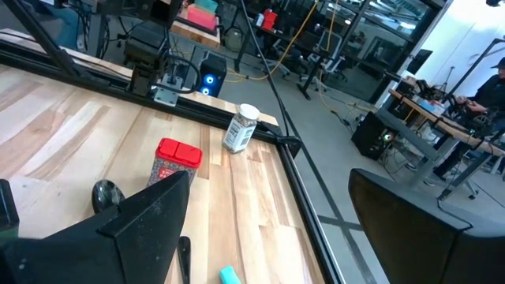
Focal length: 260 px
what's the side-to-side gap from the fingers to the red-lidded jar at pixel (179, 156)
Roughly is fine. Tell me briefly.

Around 4 inches left.

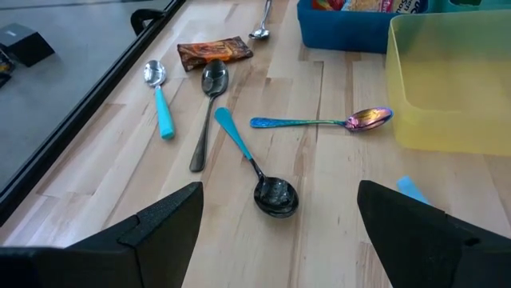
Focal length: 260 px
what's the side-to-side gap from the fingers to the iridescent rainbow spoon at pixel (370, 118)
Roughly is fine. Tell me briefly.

Around 5 inches right.

